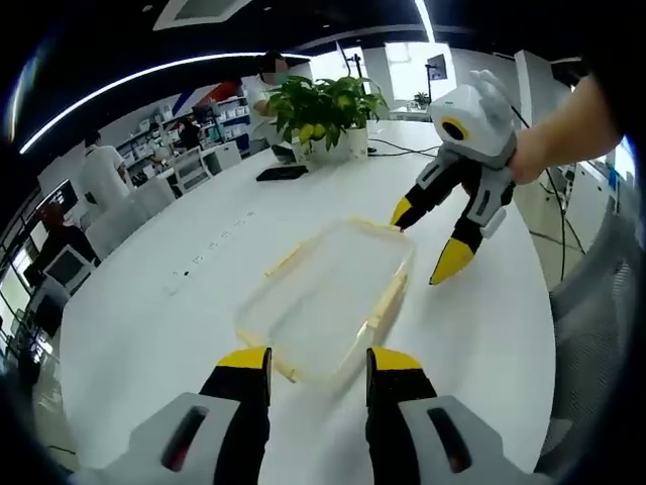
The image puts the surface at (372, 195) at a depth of 442 mm.
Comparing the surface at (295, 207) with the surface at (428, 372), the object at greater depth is the surface at (295, 207).
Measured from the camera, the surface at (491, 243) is 267 mm away.
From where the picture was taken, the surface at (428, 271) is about 257 mm away.
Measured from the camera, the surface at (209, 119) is 3356 mm away.
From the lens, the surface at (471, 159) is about 158 mm away.
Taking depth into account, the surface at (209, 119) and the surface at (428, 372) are 4860 mm apart.
